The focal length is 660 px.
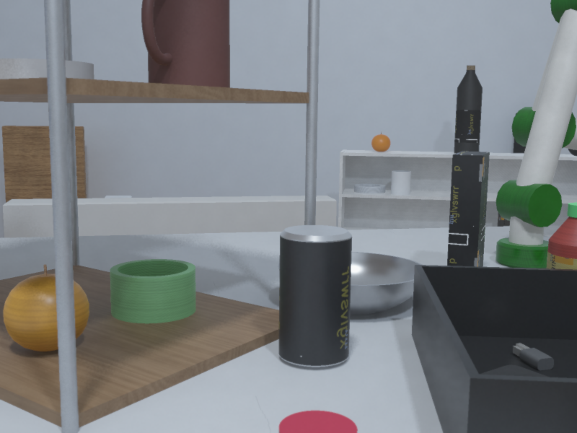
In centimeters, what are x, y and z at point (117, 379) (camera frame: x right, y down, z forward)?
(-13.9, 13.3, 54.2)

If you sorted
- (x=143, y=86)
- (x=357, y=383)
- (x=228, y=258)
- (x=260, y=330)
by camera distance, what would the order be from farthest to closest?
(x=228, y=258) > (x=260, y=330) > (x=357, y=383) > (x=143, y=86)

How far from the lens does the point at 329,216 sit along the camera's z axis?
177.3 cm

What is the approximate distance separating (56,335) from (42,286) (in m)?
0.045

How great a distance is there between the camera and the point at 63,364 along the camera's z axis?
0.462m

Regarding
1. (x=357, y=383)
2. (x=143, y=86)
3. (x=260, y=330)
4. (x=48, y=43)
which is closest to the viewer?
(x=48, y=43)

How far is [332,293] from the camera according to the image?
1.925ft

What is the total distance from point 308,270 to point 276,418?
5.31 inches

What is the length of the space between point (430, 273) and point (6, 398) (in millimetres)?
408

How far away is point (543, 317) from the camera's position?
0.677 meters

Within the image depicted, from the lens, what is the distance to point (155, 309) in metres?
0.687

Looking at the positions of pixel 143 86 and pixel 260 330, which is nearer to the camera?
pixel 143 86

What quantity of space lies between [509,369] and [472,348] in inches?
2.98

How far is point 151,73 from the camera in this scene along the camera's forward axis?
2.024 ft

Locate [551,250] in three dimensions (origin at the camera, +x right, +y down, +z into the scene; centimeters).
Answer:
(28.6, 3.6, 72.3)

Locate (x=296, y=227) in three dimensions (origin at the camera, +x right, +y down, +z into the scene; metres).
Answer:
(0.008, 0.010, 0.621)

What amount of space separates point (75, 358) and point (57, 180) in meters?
0.126

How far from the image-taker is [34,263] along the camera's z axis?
100.4 centimetres

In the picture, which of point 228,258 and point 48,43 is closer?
point 48,43

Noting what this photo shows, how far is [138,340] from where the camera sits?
63.5 cm

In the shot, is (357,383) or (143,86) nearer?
(143,86)

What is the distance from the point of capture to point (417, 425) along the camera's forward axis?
0.493 metres

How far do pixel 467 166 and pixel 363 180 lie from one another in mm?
1707
